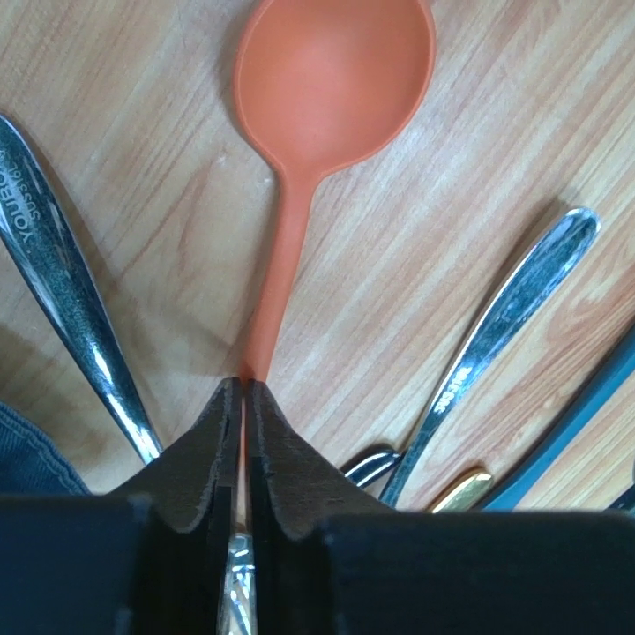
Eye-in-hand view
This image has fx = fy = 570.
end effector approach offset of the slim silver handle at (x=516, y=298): 2.6 cm
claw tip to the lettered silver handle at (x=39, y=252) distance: 6.1 cm
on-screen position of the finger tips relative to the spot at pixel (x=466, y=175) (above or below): below
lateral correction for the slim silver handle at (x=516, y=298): 7.5 cm to the right
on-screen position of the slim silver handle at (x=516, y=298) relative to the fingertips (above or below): above
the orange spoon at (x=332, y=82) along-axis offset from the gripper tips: 3.8 cm
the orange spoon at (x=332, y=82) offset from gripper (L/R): 1.9 cm to the right
